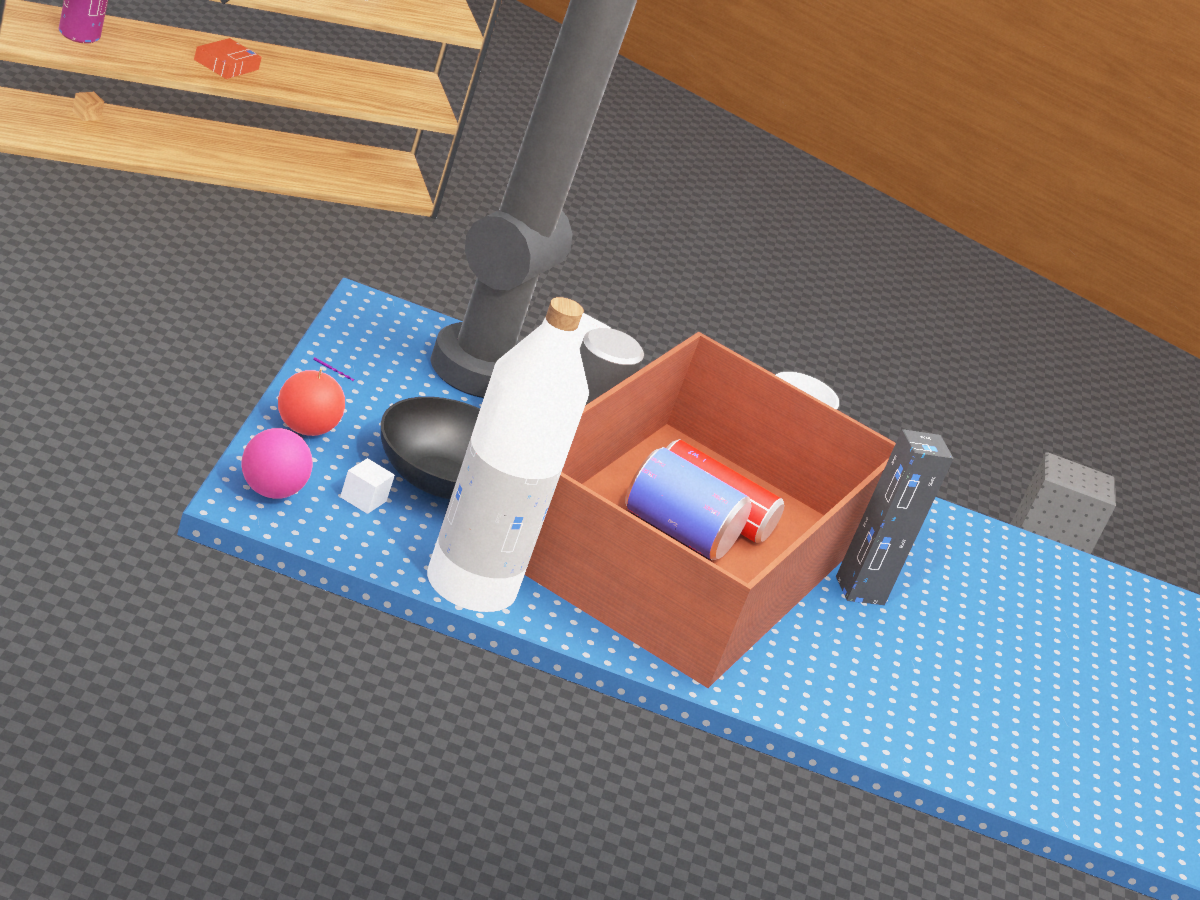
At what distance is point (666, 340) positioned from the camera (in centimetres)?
409.4

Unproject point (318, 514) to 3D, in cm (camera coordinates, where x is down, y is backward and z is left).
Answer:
(6.2, -212.7, 26.9)

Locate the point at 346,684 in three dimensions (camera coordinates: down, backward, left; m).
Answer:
(0.317, -3.011, 0.342)

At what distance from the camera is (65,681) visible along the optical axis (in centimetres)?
284.7

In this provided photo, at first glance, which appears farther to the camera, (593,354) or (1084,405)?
(1084,405)

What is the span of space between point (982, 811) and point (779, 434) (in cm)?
50.9

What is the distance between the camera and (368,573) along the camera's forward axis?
2.074 metres

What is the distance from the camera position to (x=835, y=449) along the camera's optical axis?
7.767 ft

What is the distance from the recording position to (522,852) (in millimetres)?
2843

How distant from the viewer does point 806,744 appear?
206.5 centimetres

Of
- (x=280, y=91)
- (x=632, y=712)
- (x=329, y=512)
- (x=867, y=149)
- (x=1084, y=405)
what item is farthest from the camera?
(x=867, y=149)

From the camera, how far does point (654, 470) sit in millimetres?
2245

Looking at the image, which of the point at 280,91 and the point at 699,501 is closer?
the point at 699,501

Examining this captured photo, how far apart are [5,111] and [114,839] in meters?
1.812

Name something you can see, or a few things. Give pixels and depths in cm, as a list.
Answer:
- can [688,503]: 222.9 cm
- box [894,517]: 222.9 cm

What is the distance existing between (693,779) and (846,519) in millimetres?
914

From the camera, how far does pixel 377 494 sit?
2.149 metres

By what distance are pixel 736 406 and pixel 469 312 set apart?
0.305m
